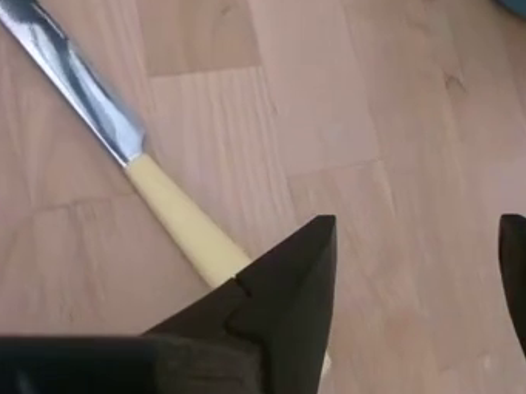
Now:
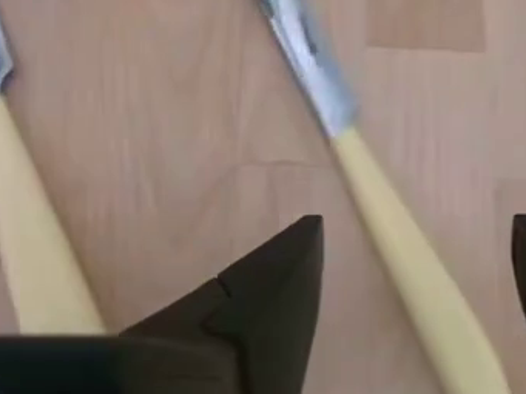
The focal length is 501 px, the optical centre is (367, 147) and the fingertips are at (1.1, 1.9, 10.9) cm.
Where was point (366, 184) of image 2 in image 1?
[168, 203]
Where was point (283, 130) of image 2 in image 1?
[77, 169]
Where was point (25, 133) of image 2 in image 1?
out of view
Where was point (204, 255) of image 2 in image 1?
[13, 305]
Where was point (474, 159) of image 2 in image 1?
[266, 160]
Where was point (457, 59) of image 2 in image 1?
[237, 74]
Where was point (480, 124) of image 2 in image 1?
[267, 128]
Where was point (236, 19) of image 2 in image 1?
[5, 71]
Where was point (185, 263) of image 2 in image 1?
out of view
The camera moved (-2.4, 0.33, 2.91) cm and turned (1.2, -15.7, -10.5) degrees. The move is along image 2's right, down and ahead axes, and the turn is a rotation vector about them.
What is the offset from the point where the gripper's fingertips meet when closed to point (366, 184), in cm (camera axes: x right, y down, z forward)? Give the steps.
Same point in image 1: (168, 203)
Lens distortion: small
With the camera's turn undone = (168, 203) rotated by (-1.2, 15.7, 10.5) degrees = (307, 187)
Parallax in x = 307 - 366 = -59 px
Pixels from centre = 307 - 367 = -60 px
Depth = (focal length * move right - pixels from centre * move ahead) / parallax = (501 * (-2.4) - (-60) * 2.91) / (-59) = (-1202.4 - (-174.6)) / (-59) = -1027.8 / (-59) = 17.4 cm
Right of the camera = (x - centre x) * depth / focal length = (366 - 367) * 17.4 / 501 = 0.0 cm
Down from the camera = (y - centre y) * depth / focal length = (184 - 147) * 17.4 / 501 = 1.3 cm
From the fingertips = (right, down, depth) - fingertips = (0.0, 1.3, 17.4) - (1.1, 1.9, 10.9) = (-1.1, -0.6, 6.5) cm
Between the fingers? no
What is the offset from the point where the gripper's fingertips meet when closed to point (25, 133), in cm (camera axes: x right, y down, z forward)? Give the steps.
Same point in image 1: out of view, so can't triangulate
Depth ≈ 15.4 cm
Right of the camera = (x - centre x) * depth / focal length = (25 - 367) * 15.4 / 501 = -10.5 cm
Down from the camera = (y - centre y) * depth / focal length = (133 - 147) * 15.4 / 501 = -0.4 cm
From the fingertips = (right, down, depth) - fingertips = (-10.5, -0.4, 15.4) - (1.1, 1.9, 10.9) = (-11.6, -2.3, 4.5) cm
Between the fingers? no
